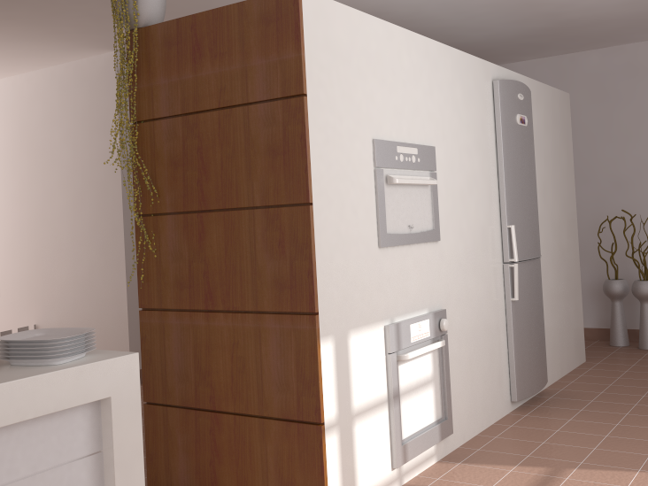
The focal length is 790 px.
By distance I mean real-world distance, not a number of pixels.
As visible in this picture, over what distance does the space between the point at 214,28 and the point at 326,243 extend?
964mm

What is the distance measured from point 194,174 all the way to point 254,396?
0.91 metres

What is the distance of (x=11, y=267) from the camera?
6495mm

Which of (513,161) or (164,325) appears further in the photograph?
(513,161)

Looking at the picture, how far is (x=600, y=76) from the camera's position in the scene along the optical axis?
269 inches

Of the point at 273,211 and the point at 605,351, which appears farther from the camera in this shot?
the point at 605,351

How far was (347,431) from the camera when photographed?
303 cm

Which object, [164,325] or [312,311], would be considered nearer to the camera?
[312,311]

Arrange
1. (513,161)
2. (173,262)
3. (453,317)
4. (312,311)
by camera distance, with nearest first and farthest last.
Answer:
1. (312,311)
2. (173,262)
3. (453,317)
4. (513,161)

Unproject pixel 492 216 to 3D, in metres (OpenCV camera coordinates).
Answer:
(0.94, -0.15, 4.47)

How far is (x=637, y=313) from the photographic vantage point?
22.3ft

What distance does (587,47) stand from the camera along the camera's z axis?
675cm

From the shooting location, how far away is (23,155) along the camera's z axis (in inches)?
250

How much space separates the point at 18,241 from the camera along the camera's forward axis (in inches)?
253

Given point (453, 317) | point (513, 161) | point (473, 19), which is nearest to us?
point (453, 317)

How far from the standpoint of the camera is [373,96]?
3.31 meters

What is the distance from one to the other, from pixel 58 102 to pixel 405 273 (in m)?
3.79

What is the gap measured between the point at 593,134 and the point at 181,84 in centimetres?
474

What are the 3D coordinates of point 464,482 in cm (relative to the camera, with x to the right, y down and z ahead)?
(59, 101, 341)

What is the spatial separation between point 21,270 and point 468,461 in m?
4.26

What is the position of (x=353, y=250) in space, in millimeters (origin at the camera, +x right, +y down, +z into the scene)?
(116, 31, 3121)

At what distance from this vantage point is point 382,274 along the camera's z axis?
3324 millimetres

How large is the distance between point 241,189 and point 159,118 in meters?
0.54
